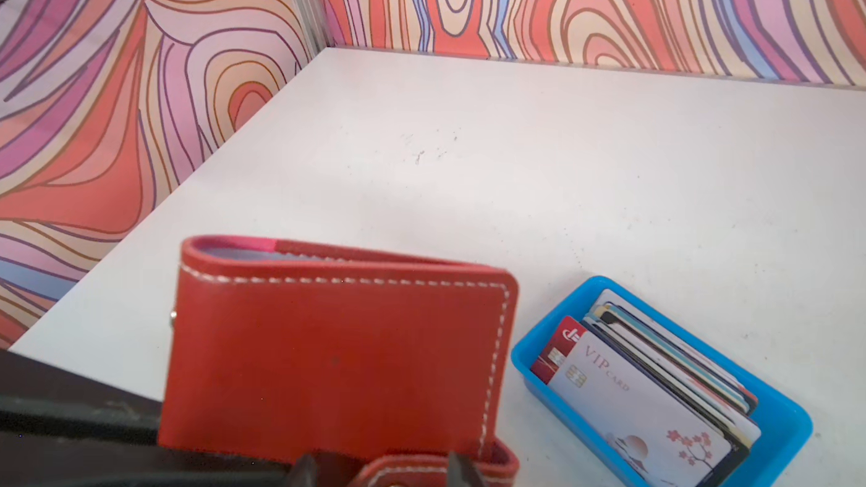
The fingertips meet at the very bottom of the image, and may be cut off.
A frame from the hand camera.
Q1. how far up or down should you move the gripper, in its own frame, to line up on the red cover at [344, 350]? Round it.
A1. Up 1 inch.

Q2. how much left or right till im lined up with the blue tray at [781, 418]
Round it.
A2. Right 9 inches.

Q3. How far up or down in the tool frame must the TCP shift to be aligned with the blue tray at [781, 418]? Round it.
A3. The gripper should go 4 inches down.

